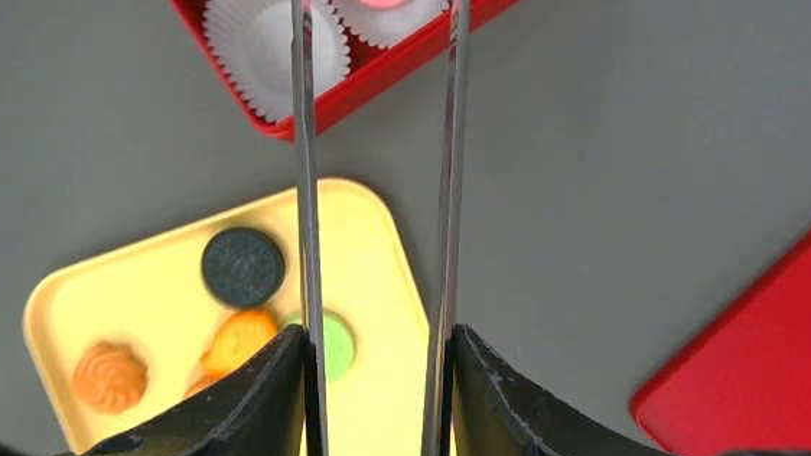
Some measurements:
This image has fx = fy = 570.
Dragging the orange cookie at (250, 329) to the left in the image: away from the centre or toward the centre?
away from the centre
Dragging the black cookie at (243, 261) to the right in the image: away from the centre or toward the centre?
toward the centre
